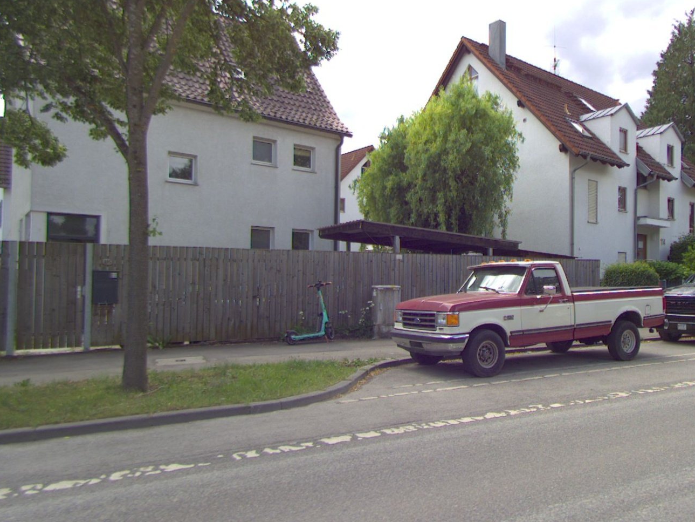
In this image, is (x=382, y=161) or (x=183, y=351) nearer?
(x=183, y=351)

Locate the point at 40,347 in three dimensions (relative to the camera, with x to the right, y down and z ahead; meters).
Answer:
(-5.68, 1.55, 10.72)

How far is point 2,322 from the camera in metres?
9.73

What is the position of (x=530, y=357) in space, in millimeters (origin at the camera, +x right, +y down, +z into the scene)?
(3407, 1723, 9561)

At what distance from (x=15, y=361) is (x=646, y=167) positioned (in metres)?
22.6

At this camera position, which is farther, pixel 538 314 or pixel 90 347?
pixel 90 347

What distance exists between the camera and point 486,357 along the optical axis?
8.18m

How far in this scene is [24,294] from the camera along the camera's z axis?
992cm

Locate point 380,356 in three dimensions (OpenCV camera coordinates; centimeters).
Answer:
(63, 166, 967)

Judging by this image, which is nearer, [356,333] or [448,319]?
[448,319]

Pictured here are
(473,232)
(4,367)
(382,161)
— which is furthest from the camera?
(382,161)

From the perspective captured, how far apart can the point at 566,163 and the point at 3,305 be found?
17.6 m

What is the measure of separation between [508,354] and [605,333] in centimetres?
184

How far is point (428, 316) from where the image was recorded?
27.6ft

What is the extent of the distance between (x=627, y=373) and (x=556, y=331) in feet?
4.42

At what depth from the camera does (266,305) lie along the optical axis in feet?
38.0

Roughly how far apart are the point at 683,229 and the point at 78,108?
2638 cm

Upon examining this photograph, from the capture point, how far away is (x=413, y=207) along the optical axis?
681 inches

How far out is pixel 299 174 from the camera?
17859mm

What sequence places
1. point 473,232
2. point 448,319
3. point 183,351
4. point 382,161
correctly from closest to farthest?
point 448,319 < point 183,351 < point 473,232 < point 382,161

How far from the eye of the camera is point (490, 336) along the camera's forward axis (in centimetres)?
820

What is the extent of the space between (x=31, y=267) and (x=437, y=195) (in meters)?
10.5

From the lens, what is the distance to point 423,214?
691 inches
